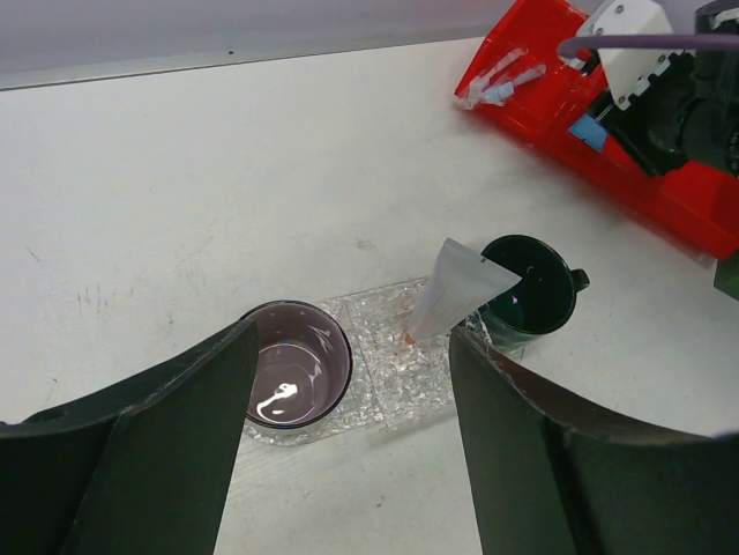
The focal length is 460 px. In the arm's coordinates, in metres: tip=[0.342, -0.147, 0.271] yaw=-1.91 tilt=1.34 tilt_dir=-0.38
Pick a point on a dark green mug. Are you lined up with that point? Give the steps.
Dark green mug: pixel (536, 289)
Where the gripper would land if lowered straight down: (311, 417)
Gap right in the image ≈ 0.200 m
Gap up in the image ≈ 0.129 m
Image right, in the arm's axes = (cos(yaw), sin(yaw)) = (cos(-1.91), sin(-1.91)) = (-0.333, -0.943)
Image up, in the arm's axes = (-sin(yaw), cos(yaw)) = (0.943, -0.333)
Move = gap right × image right + gap up × image up = 0.200 × (-0.333, -0.943) + 0.129 × (0.943, -0.333) = (0.055, -0.232) m
New position = tip + move = (0.342, -0.147) + (0.055, -0.232) = (0.397, -0.379) m
Distance to move = √(0.055² + (-0.232)²) = 0.238 m
Lined up (within 0.02 m)? 0.238 ≥ 0.02, so no
